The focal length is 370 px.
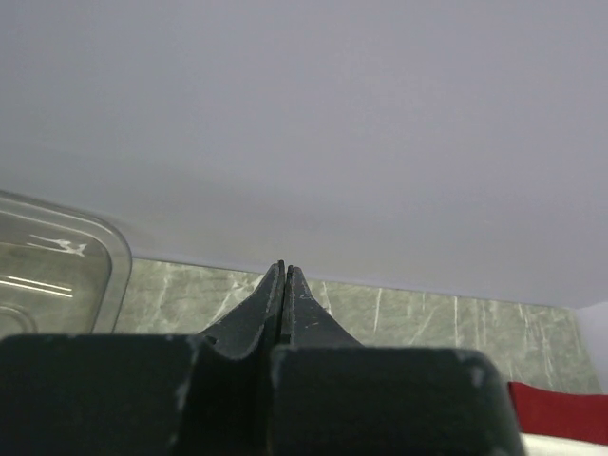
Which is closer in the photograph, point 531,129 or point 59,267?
point 531,129

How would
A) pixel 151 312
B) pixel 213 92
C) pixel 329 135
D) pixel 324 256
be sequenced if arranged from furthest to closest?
pixel 324 256, pixel 151 312, pixel 329 135, pixel 213 92

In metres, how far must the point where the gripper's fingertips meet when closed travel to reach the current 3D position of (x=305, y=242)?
0.243

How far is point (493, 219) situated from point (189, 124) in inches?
11.99

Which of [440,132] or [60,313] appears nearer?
[440,132]

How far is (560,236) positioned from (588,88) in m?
0.243

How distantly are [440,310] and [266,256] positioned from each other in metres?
0.298

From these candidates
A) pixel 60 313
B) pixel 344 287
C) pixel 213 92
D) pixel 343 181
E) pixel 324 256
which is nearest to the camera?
pixel 213 92

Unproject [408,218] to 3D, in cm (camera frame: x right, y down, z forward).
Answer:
(10.2, -1.2, 35.9)

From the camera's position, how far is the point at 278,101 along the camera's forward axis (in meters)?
0.223

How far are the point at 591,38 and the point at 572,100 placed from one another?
0.047 metres

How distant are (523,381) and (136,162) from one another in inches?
24.75

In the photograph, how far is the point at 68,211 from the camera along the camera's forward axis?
290mm

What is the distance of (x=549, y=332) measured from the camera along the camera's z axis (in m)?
0.661

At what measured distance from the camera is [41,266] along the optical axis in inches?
13.35

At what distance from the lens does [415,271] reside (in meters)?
0.486

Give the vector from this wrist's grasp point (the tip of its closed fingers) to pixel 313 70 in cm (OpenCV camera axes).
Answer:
(1.2, -10.6, 5.6)

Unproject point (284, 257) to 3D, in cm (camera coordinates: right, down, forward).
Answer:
(-2.0, 3.1, 42.0)

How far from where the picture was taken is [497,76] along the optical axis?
0.216 m

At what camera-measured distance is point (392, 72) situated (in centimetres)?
21.0

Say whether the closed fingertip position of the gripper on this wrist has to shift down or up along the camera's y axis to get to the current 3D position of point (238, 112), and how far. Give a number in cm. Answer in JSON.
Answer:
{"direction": "up", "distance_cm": 9.0}

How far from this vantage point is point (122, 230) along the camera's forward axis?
1.134ft

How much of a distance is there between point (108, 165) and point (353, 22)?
192 millimetres

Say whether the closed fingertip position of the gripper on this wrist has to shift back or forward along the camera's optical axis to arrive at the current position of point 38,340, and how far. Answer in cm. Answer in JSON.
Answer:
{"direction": "back", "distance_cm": 11.5}

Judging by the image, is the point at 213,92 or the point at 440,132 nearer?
the point at 213,92

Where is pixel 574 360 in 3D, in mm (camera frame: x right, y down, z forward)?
(488, 234, 661)

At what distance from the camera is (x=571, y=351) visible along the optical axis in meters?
0.667
